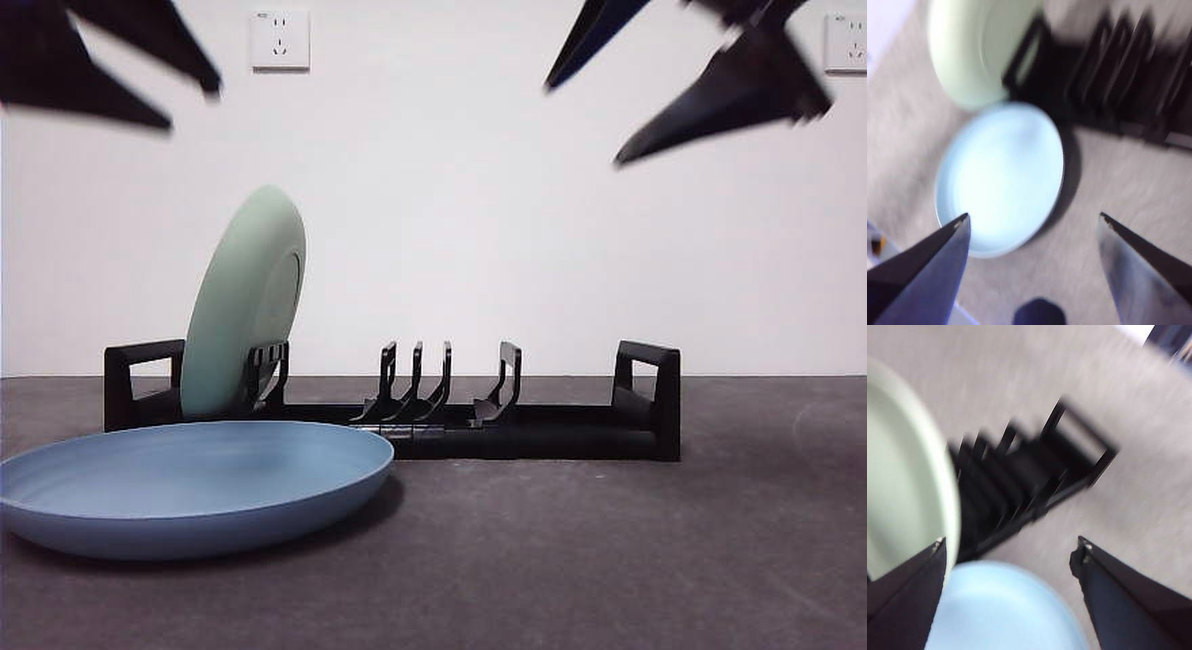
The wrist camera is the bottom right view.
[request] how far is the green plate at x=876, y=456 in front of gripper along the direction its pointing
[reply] 14.6 cm
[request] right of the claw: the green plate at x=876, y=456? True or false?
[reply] false
